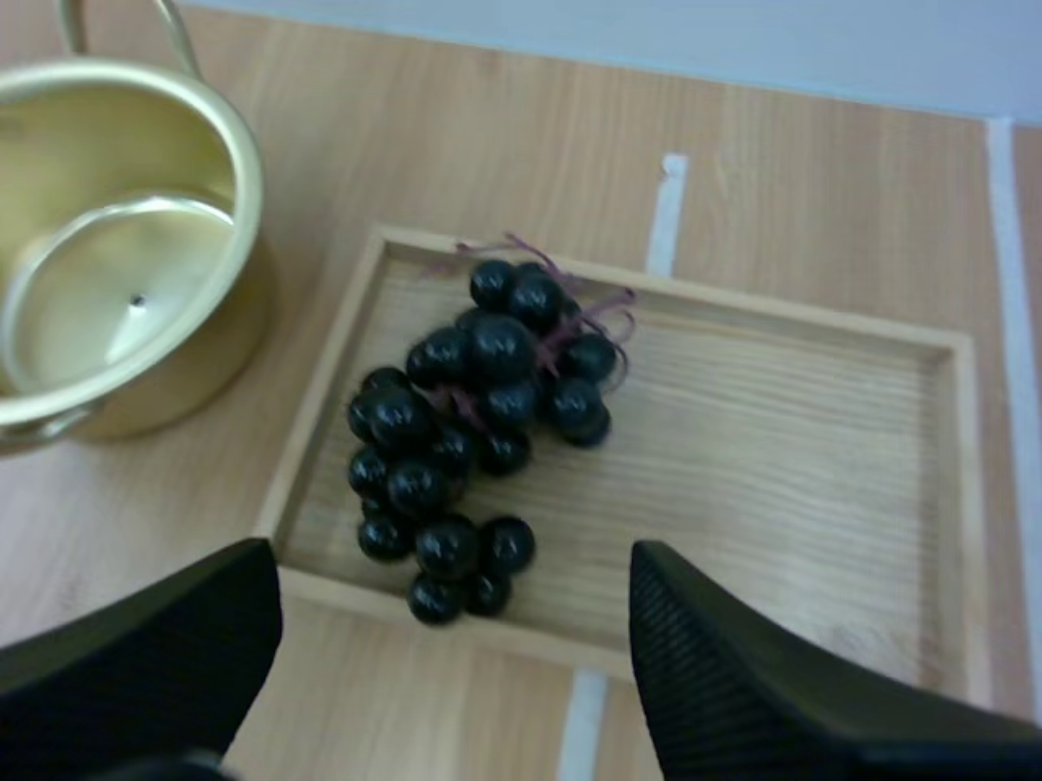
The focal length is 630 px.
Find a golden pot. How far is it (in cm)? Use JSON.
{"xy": [135, 300], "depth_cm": 29.4}
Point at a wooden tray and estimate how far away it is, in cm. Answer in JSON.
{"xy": [793, 443], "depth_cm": 25.6}
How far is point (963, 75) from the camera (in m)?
0.326
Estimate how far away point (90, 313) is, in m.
0.292
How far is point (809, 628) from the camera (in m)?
0.230
